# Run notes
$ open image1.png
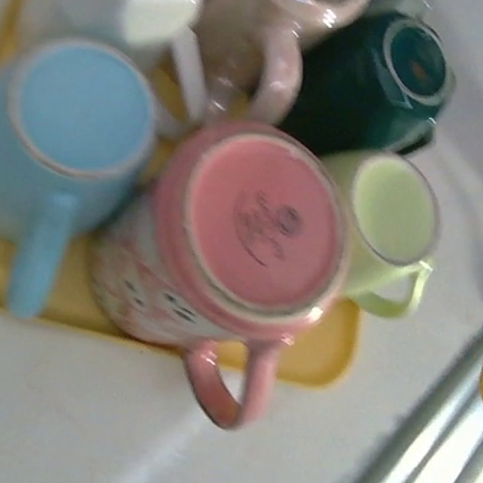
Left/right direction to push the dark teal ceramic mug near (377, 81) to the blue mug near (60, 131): left.
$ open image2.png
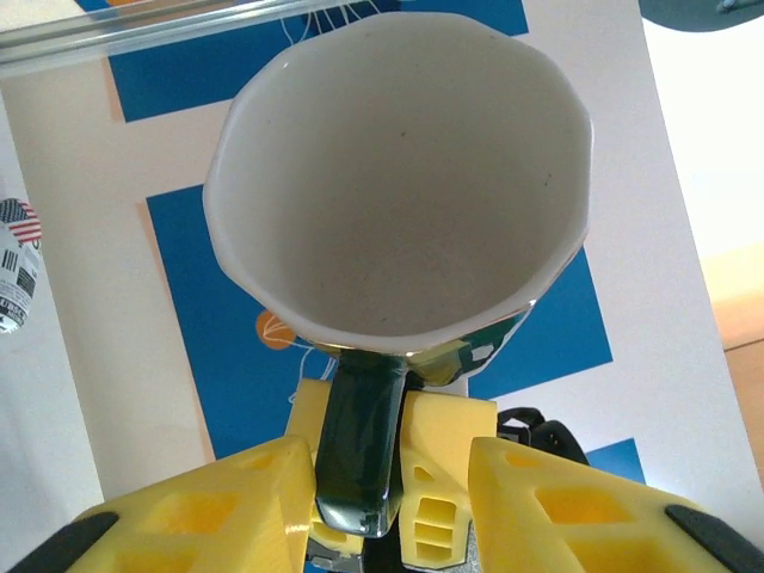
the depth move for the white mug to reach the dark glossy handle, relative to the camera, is closer
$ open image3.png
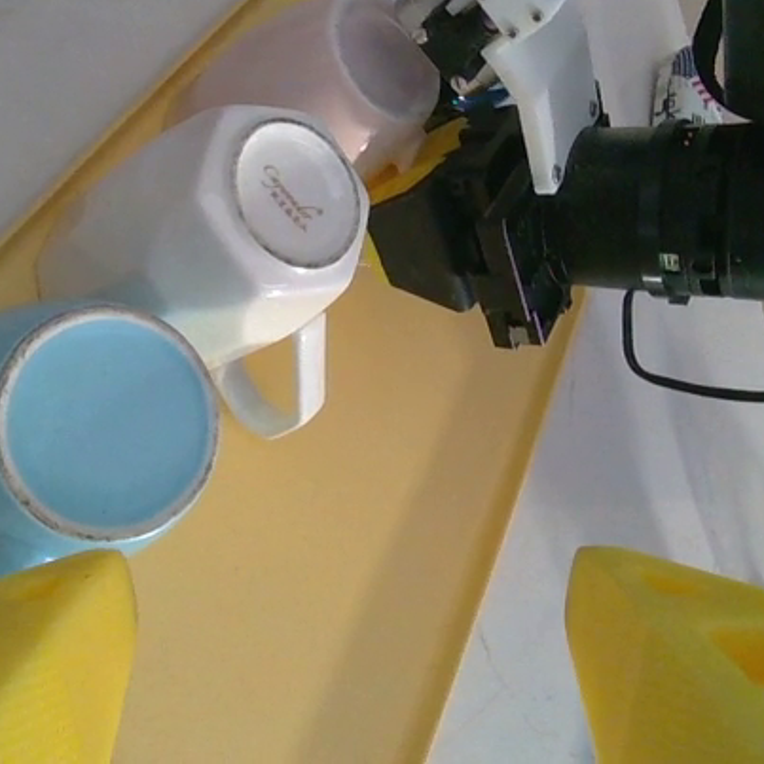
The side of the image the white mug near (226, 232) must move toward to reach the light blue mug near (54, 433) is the left.
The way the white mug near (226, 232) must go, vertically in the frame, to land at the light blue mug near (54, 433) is down.
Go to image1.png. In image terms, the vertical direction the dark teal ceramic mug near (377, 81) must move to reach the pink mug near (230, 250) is down.
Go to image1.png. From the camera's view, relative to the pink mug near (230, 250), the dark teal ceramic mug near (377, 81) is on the right.
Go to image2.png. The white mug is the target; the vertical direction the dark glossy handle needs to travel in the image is up.
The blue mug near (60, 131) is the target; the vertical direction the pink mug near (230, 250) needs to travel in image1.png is up.
